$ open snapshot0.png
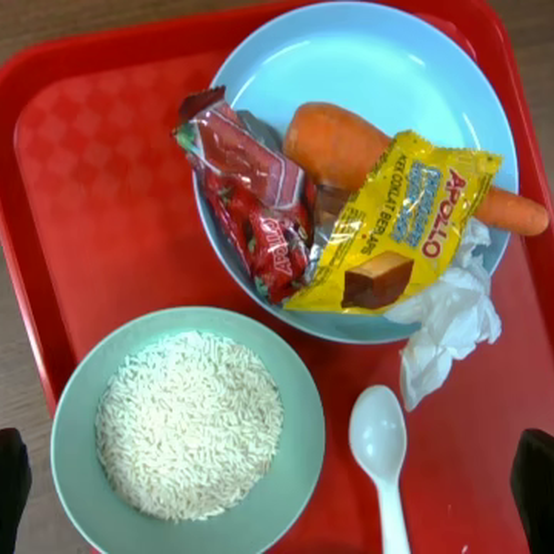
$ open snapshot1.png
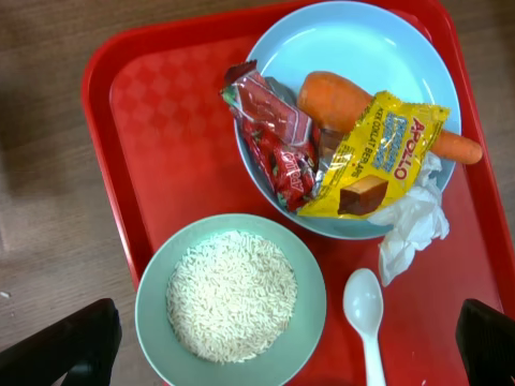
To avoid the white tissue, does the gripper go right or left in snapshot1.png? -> Left.
